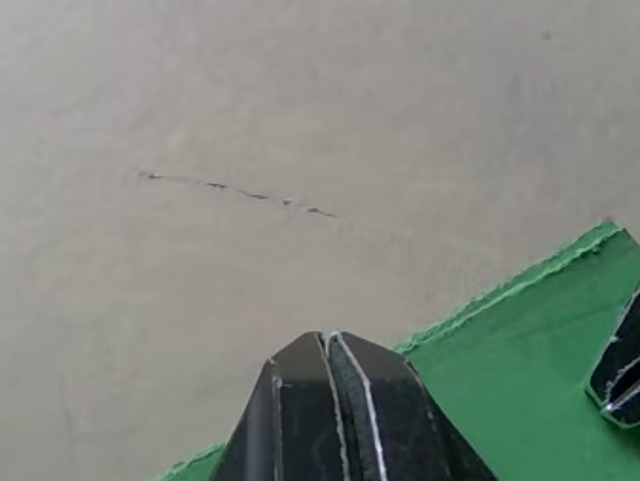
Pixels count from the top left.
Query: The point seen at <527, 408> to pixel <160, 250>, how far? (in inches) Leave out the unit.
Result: 2.4
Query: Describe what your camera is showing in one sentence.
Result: A plain greyish-beige surface with a thin, dark, broken line across it is seen past black gripper fingers and a green part with rough edges.
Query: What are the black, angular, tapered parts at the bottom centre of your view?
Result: Your gripper's fingers
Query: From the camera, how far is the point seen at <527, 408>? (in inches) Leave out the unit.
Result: 4.2
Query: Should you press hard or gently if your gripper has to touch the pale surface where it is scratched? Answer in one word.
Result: Gently
